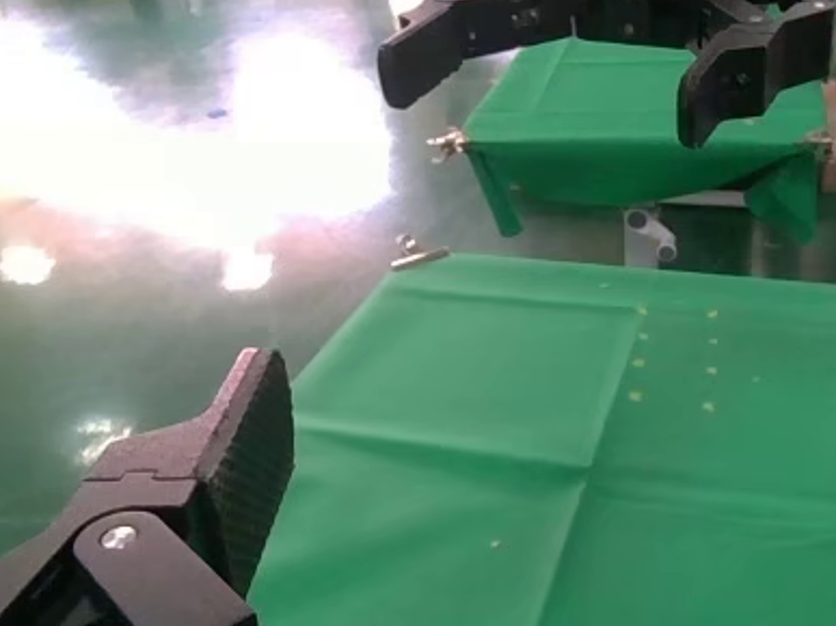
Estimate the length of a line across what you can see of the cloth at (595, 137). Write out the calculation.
Real size ≈ 49.7 cm
Opposite edges: (467, 136), (806, 141)
Size in the image = √((806 − 467)² + (141 − 136)²) = 339 px
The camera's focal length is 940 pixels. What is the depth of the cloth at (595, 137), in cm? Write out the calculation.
Distance = focal length × real size ÷ size in the image = 940 × 49.7 ÷ 339 = 137.8 cm
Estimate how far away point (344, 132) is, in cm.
301.2
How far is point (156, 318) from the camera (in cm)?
215.0
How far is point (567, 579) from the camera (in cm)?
69.2
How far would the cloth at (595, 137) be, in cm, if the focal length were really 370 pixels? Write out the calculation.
Distance = focal length × real size ÷ size in the image = 370 × 49.7 ÷ 339 = 54.2 cm
